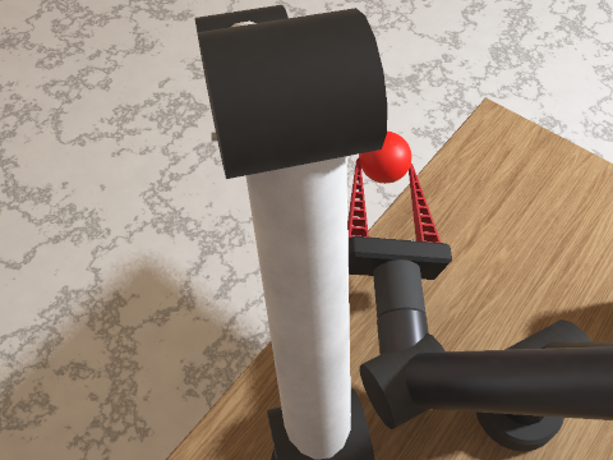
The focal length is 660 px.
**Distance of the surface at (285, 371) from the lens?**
20.7 in.

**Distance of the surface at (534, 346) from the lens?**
26.3 in.

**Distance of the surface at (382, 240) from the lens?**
30.5 in.

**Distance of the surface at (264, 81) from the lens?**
12.8 in.

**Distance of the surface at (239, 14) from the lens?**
25.0 in.

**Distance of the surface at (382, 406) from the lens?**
28.1 in.

